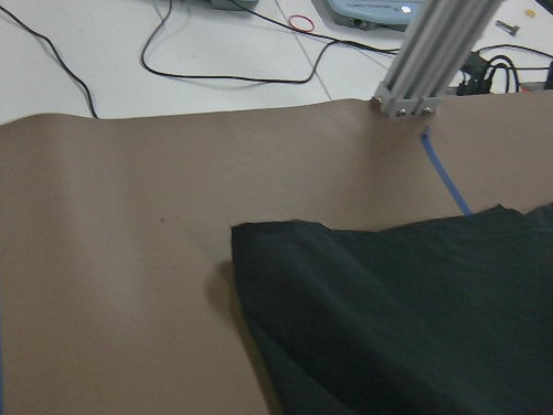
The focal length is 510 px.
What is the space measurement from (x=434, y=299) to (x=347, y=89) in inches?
15.98

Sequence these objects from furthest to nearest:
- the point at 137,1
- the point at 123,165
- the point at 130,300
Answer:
the point at 137,1 → the point at 123,165 → the point at 130,300

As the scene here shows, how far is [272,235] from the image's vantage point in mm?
402

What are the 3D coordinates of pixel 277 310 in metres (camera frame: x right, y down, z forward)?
(0.001, 0.073, 0.361)

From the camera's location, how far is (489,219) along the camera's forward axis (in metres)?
0.475

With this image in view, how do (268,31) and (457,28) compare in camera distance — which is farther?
(268,31)

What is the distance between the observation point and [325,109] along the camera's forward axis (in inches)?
20.49

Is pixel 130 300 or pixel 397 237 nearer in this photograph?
pixel 130 300

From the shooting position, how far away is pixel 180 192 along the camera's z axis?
417mm

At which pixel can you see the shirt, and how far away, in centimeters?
[456, 351], 38.1 centimeters

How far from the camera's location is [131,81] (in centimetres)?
64.2

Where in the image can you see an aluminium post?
(447,42)

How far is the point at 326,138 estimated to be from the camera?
0.496m

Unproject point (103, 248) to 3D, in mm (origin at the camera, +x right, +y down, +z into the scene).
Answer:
(-125, 30, 370)

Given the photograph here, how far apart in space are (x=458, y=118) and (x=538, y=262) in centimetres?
18.5

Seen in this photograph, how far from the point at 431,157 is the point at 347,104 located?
0.330 feet

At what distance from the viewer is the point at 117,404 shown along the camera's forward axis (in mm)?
305

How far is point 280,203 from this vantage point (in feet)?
1.423

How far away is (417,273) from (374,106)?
20.0cm
